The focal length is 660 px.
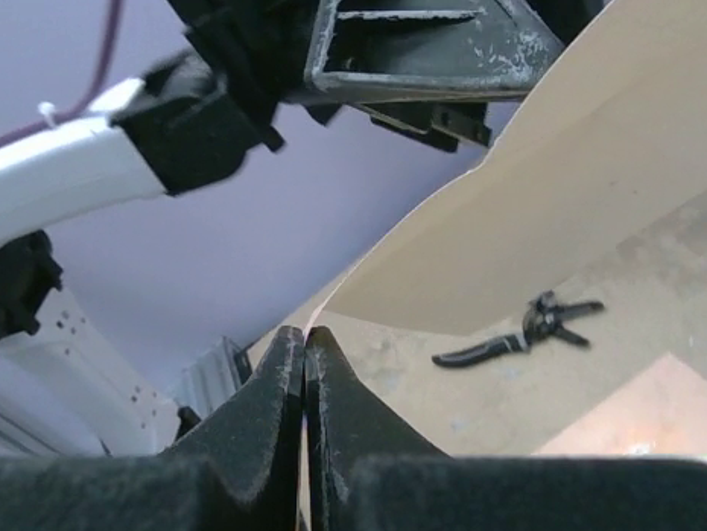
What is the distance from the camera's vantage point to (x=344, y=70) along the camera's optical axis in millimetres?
220

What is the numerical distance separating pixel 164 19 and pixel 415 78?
0.639 metres

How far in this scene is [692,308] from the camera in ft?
1.889

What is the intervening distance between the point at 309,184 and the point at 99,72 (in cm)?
30.0

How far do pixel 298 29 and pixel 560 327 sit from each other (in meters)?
0.429

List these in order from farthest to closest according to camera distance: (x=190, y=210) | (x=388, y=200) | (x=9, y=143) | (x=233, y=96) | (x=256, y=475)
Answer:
(x=388, y=200)
(x=190, y=210)
(x=9, y=143)
(x=233, y=96)
(x=256, y=475)

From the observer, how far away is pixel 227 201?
869 millimetres

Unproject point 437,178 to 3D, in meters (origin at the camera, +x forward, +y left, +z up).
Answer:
(0.946, -0.116, 0.123)

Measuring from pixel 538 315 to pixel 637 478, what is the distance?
0.642m

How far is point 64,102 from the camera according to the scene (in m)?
0.755

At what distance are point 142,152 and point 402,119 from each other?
176mm

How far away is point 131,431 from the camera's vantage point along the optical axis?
23.36 inches

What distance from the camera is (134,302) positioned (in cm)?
89.6

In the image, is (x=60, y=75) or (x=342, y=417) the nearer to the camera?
(x=342, y=417)

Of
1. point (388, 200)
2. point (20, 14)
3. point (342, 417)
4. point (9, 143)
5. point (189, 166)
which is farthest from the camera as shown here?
point (388, 200)

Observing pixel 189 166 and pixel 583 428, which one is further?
pixel 583 428

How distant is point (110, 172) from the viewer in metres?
0.385

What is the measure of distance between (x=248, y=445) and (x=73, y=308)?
498mm

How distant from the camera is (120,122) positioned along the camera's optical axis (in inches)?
14.09

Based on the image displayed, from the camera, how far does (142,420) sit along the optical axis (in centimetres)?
59.7

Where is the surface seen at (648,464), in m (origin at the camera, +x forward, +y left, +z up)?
(0.035, -0.015, -0.010)

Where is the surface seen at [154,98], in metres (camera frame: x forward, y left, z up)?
(0.353, 0.109, 0.091)

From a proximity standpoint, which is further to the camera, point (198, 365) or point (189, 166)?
point (198, 365)
